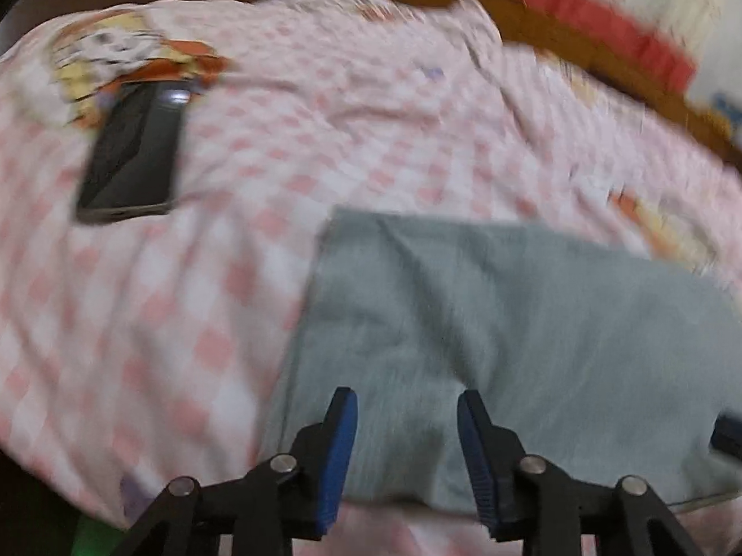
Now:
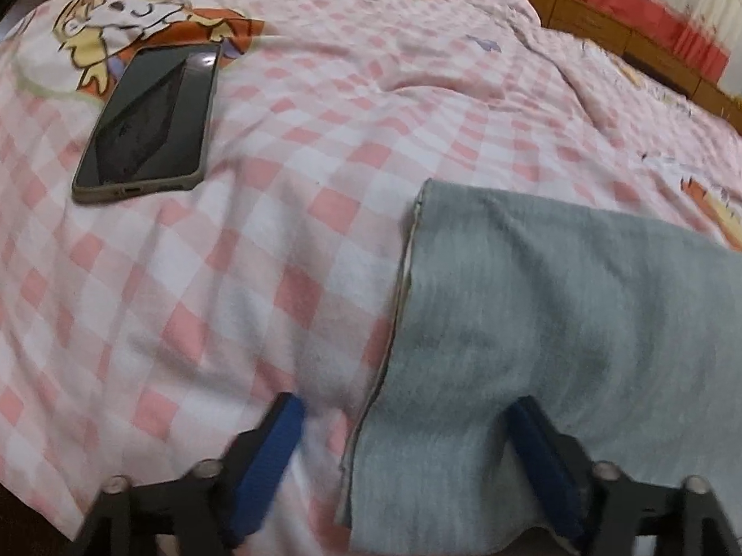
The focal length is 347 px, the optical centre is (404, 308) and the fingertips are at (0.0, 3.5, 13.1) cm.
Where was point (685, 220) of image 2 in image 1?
[599, 230]
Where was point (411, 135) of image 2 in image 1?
[335, 168]
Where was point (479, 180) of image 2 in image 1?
[383, 203]
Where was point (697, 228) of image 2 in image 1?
[612, 236]
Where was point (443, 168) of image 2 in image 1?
[355, 194]
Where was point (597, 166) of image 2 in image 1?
[502, 186]
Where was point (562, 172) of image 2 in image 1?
[465, 193]
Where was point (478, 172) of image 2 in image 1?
[385, 196]
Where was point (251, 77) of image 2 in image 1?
[214, 116]
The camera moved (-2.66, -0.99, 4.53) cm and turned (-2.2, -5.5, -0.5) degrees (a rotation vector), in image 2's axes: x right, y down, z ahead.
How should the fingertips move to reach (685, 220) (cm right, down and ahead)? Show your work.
In image 1: (599, 230)
Lens distortion: too large to triangulate
Depth by eye ~ 21.0 cm
Right of the camera ~ 23.3 cm
Down from the camera ~ -7.4 cm
From the fingertips = (right, down, depth) - fingertips = (23.3, -7.4, 21.0) - (0.0, 3.5, 13.1) = (23.3, -10.9, 7.9) cm
Between the fingers? no
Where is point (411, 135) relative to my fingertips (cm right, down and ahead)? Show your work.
In image 1: (335, 168)
Lens distortion: too large to triangulate
Depth by eye ~ 15.5 cm
Right of the camera ~ 0.3 cm
Down from the camera ~ -8.5 cm
From the fingertips = (right, down, depth) - fingertips = (0.3, -8.5, 15.5) - (0.0, 3.5, 13.1) = (0.3, -12.0, 2.4) cm
Between the fingers? no
